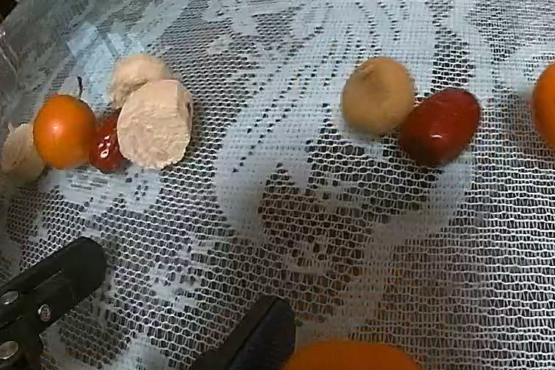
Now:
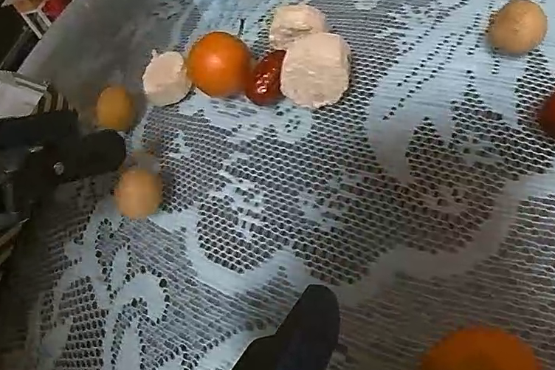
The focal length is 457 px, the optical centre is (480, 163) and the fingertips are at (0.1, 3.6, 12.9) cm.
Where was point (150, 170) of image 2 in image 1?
[12, 258]
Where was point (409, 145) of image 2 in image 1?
[261, 199]
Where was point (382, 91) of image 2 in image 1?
[231, 141]
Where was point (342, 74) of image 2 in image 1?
[180, 125]
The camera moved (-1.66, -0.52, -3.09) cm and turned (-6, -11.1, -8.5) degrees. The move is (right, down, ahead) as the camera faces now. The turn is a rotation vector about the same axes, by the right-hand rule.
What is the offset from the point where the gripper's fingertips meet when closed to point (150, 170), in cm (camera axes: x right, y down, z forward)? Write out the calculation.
In image 1: (12, 258)
Lens distortion: too large to triangulate
Depth by eye ≈ 19.2 cm
Right of the camera ≈ -17.2 cm
Down from the camera ≈ 0.4 cm
Offset = (right, down, depth) − fingertips = (-17.2, 0.4, 19.2) − (0.1, 3.6, 12.9) = (-17.3, -3.2, 6.3) cm
Between the fingers? no
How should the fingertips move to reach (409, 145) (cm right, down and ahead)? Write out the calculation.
In image 1: (261, 199)
Lens distortion: too large to triangulate
Depth by eye ≈ 18.5 cm
Right of the camera = (x − centre x) × depth ÷ focal length = (409 − 480) × 18.5 ÷ 457 = -2.9 cm
Down from the camera = (y − centre y) × depth ÷ focal length = (145 − 163) × 18.5 ÷ 457 = -0.7 cm
Offset = (right, down, depth) − fingertips = (-2.9, -0.7, 18.5) − (0.1, 3.6, 12.9) = (-3.0, -4.3, 5.6) cm
Between the fingers? no
